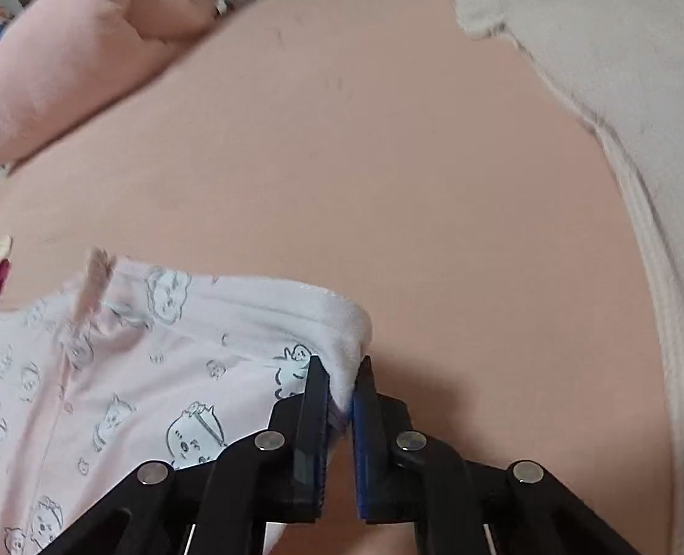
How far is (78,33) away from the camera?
0.548 metres

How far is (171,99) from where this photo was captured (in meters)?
0.581

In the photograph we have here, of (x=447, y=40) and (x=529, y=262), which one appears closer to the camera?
(x=529, y=262)

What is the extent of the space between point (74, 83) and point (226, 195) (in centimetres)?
70.0

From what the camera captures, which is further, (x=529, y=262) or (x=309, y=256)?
(x=309, y=256)

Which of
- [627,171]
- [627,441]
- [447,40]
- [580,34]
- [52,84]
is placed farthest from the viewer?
[52,84]

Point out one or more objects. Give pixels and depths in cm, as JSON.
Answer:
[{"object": "peach bed sheet", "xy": [399, 164], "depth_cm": 28.0}]

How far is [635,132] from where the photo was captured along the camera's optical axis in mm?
196

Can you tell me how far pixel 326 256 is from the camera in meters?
0.253

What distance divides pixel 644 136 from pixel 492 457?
0.762 feet

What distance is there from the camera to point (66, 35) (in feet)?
1.797

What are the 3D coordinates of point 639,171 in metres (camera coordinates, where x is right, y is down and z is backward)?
(0.193, -0.068, -0.184)

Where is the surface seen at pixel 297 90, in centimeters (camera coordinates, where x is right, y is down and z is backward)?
(-5.2, -22.4, -41.4)

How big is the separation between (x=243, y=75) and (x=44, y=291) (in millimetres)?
425

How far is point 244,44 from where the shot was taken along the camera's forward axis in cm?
62.0

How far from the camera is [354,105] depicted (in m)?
0.349

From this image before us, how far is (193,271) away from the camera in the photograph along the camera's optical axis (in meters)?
0.292

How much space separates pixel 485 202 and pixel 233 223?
198mm
